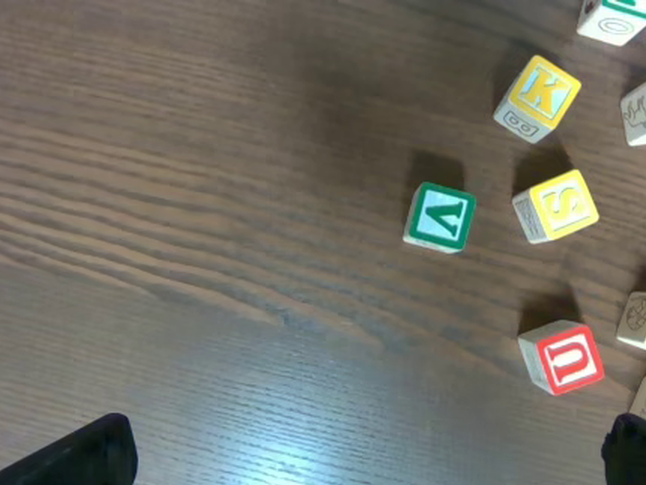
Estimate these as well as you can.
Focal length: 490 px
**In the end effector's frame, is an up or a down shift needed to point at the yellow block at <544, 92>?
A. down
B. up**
B

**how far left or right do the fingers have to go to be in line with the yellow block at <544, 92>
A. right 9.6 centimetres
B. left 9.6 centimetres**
A

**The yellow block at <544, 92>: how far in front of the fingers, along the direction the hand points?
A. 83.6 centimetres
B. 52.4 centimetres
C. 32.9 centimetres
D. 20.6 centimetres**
D

